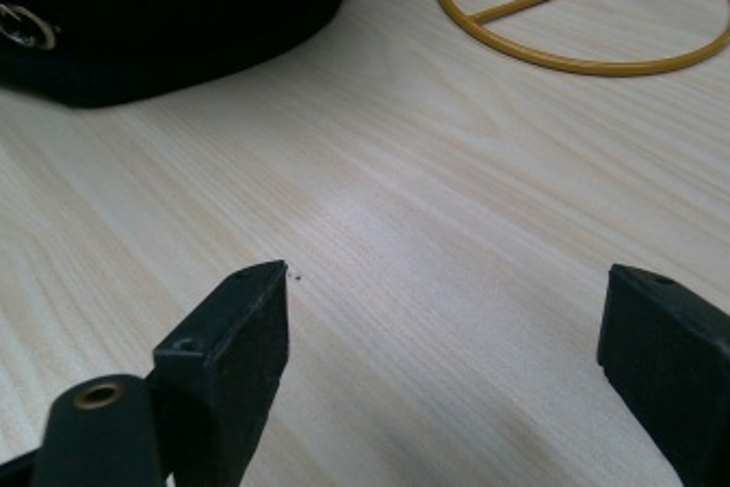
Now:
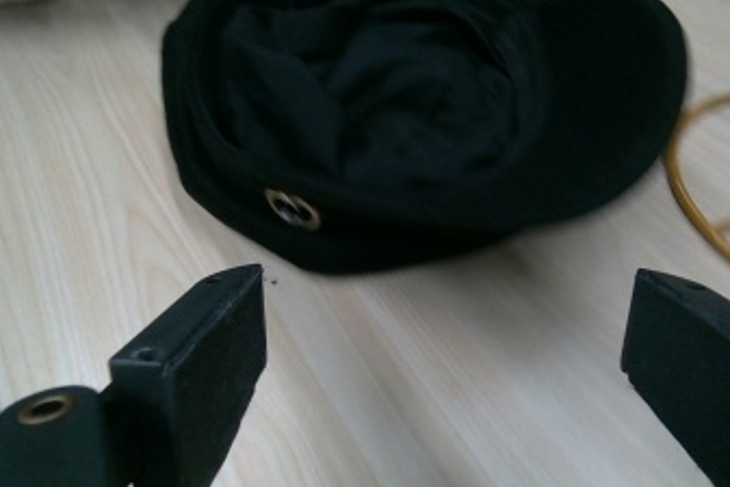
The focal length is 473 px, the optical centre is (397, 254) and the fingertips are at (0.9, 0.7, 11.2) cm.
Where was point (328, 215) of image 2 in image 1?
[61, 28]
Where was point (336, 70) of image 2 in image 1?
out of view
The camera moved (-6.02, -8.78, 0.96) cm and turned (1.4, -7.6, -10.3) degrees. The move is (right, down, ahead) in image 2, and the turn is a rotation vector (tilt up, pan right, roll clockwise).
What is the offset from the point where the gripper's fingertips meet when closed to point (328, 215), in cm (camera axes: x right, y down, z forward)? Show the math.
Same point in image 1: (61, 28)
Lens distortion: small
Without the rotation = (61, 28) rotated by (-1.4, 7.6, 10.3) degrees = (190, 12)
Shift in y = 12 - 215 = -203 px
Pixels from centre = 12 - 254 = -242 px
Depth = (focal length · move down - pixels from centre · move ahead) / shift = (473 · (-8.78) - (-242) · 0.96) / (-203) = (-4152.94 - (-232.32)) / (-203) = -3920.62 / (-203) = 19.3 cm
Right of the camera = (x - centre x) · depth / focal length = (328 - 397) · 19.3 / 473 = -2.8 cm
Down from the camera = (y - centre y) · depth / focal length = (215 - 254) · 19.3 / 473 = -1.6 cm
From the fingertips = (right, down, depth) - fingertips = (-2.8, -1.6, 19.3) - (0.9, 0.7, 11.2) = (-3.7, -2.3, 8.1) cm
Would the fingertips close on that exact spot? no
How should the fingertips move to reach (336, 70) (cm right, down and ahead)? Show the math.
Same point in image 1: out of view, so can't triangulate
Depth by eye ≈ 24.2 cm
Right of the camera = (x - centre x) · depth / focal length = (336 - 397) · 24.2 / 473 = -3.1 cm
Down from the camera = (y - centre y) · depth / focal length = (70 - 254) · 24.2 / 473 = -9.4 cm
From the fingertips = (right, down, depth) - fingertips = (-3.1, -9.4, 24.2) - (0.9, 0.7, 11.2) = (-4.0, -10.1, 13.0) cm
Would the fingertips close on that exact spot? no
